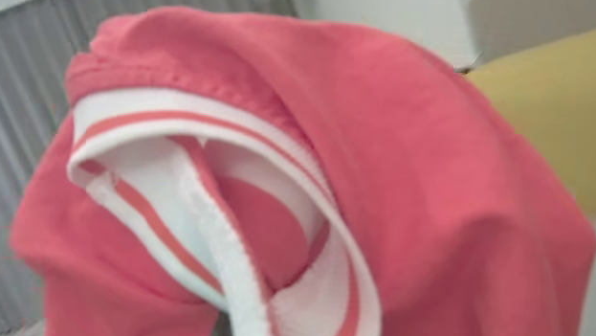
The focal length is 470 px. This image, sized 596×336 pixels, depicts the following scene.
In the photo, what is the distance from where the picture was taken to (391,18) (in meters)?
2.331

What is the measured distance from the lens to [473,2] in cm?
178.3

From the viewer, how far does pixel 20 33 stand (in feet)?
10.572

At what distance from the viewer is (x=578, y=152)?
1.055m

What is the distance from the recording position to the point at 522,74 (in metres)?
1.230

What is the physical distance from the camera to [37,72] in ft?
10.640

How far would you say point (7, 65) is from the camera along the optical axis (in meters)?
3.199
